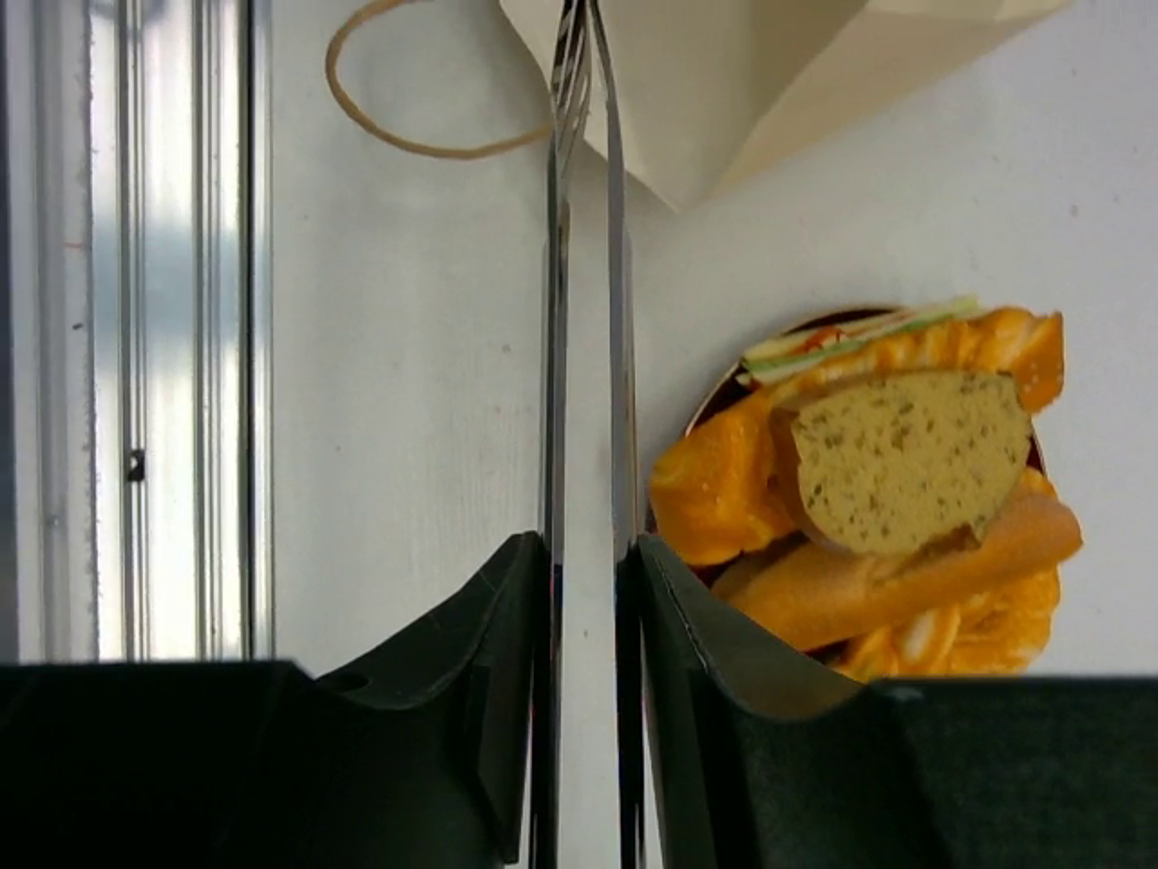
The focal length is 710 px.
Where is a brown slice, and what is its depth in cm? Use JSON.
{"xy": [894, 462], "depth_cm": 31.5}
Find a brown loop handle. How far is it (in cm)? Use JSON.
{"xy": [384, 134], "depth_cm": 34.9}
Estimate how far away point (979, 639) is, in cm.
44.0
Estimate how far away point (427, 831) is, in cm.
6.0
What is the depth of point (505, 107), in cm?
36.9
